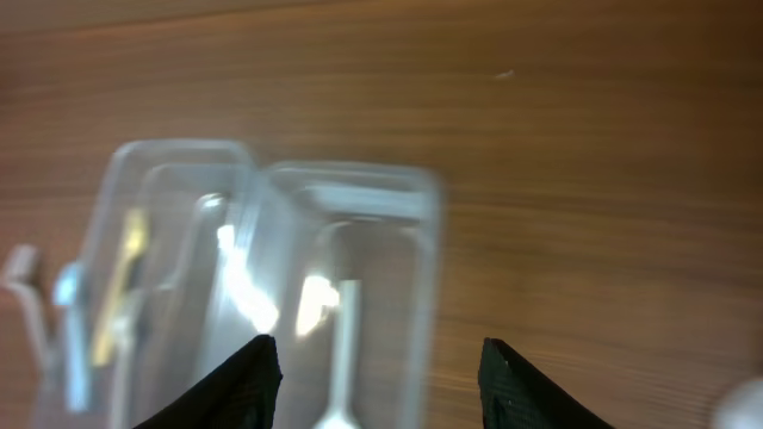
Does the end effector need a leftward or rightward shift to align with the container located at (271, 231)?
[A] right
[B] left
B
Determine the left-right offset of the yellow spoon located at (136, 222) from the fingertips.
[A] 10.3 inches right
[B] 10.3 inches left
B
Distance the end effector must still advance to draw even with the container located at (271, 231)?
[A] 10.2 inches
[B] 7.2 inches
A
